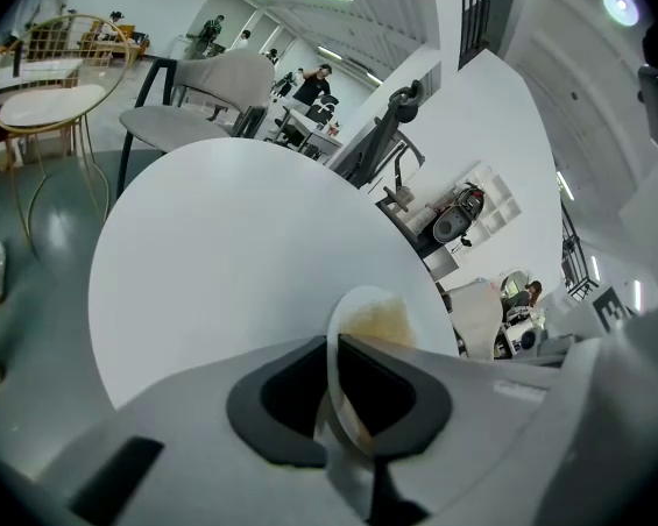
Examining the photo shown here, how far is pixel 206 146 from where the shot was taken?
0.159 meters

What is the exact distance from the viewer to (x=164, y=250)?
0.299ft

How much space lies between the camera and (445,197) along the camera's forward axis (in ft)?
6.323

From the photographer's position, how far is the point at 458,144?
5.569 feet

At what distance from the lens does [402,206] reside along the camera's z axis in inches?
43.64

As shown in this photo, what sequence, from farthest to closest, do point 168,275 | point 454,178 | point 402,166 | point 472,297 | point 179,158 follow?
point 454,178
point 402,166
point 472,297
point 179,158
point 168,275

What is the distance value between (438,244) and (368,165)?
4.913 ft

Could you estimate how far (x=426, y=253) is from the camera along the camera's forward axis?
6.067 ft

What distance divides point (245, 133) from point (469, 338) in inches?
52.01

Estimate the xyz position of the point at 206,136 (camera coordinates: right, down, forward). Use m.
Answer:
(-0.468, -0.477, 0.494)

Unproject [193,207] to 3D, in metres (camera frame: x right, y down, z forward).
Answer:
(-0.111, -0.044, 0.119)

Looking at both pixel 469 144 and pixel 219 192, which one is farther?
pixel 469 144

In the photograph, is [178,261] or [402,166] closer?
[178,261]

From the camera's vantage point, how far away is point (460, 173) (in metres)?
1.810

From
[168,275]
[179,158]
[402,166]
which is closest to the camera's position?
[168,275]

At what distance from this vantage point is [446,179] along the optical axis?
1.926 meters

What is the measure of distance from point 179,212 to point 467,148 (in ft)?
9.251

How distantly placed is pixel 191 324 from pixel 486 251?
288.8 cm

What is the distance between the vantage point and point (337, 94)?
312.8 cm

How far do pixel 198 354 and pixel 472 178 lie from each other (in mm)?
2697

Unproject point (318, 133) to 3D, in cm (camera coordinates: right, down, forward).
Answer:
(-9.6, -124.0, 143.8)

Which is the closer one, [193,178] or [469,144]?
[193,178]

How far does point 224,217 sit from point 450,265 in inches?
100.99
